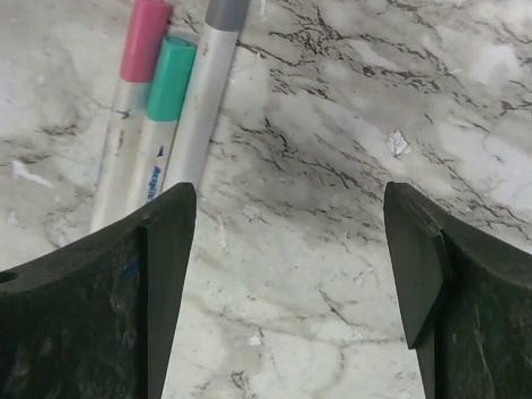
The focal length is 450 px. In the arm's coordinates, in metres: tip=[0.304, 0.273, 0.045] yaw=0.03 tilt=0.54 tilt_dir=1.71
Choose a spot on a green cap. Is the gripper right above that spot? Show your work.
Green cap: pixel (177, 53)
Going straight down, the gripper lands at: (296, 153)
Gap right in the image ≈ -0.043 m
Gap up in the image ≈ 0.041 m
Image right, in the arm's axes = (cos(yaw), sin(yaw)) = (cos(0.03), sin(0.03)) = (1.000, 0.030)
Image up, in the arm's axes = (-sin(yaw), cos(yaw)) = (-0.030, 1.000)
Move = gap right · image right + gap up · image up = -0.043 · (1.000, 0.030) + 0.041 · (-0.030, 1.000) = (-0.044, 0.040) m
Goal = tip + move = (0.304, 0.273) + (-0.044, 0.040) = (0.260, 0.313) m
Length of the move = √((-0.044)² + 0.040²) = 0.059 m
Lined up (within 0.02 m)? 0.059 ≥ 0.02, so no
